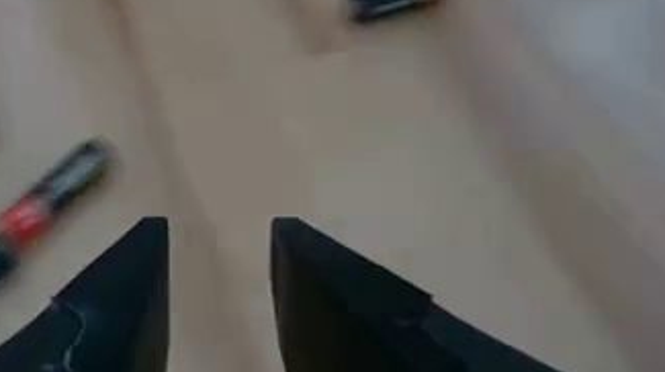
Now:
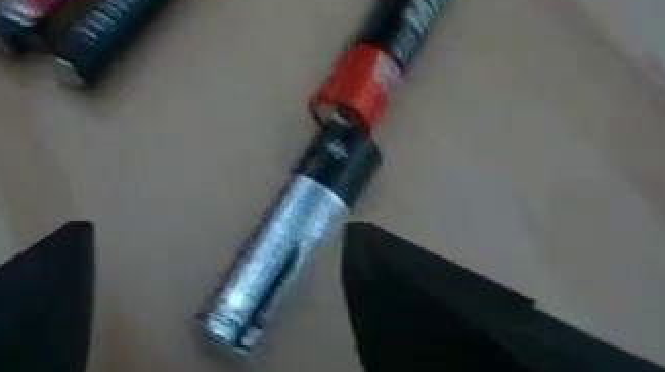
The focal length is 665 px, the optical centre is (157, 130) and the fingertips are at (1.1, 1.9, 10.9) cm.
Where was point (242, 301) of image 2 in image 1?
out of view
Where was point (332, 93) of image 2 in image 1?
out of view
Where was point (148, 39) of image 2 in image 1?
out of view
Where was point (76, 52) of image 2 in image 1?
out of view
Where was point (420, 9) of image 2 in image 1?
[64, 180]
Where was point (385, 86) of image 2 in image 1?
[30, 220]
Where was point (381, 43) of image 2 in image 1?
[41, 196]
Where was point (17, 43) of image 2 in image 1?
out of view
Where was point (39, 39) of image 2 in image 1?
out of view
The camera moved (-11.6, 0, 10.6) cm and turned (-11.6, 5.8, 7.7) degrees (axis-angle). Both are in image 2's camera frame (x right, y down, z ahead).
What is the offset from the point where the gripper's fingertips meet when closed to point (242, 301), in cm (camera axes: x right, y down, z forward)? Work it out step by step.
Same point in image 1: out of view, so can't triangulate
Estimated depth ≈ 12.0 cm
Right of the camera = (x − centre x) × depth / focal length = (242 − 157) × 12.0 / 665 = 1.5 cm
Down from the camera = (y − centre y) × depth / focal length = (301 − 130) × 12.0 / 665 = 3.1 cm
Offset = (right, down, depth) − fingertips = (1.5, 3.1, 12.0) − (1.1, 1.9, 10.9) = (0.4, 1.2, 1.1) cm
Is that point where the fingertips would close? maybe
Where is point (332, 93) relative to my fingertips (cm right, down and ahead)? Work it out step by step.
Same point in image 1: out of view, so can't triangulate
Estimated depth ≈ 13.4 cm
Right of the camera = (x − centre x) × depth / focal length = (332 − 157) × 13.4 / 665 = 3.5 cm
Down from the camera = (y − centre y) × depth / focal length = (93 − 130) × 13.4 / 665 = -0.7 cm
Offset = (right, down, depth) − fingertips = (3.5, -0.7, 13.4) − (1.1, 1.9, 10.9) = (2.4, -2.6, 2.5) cm
Is that point where the fingertips would close? no
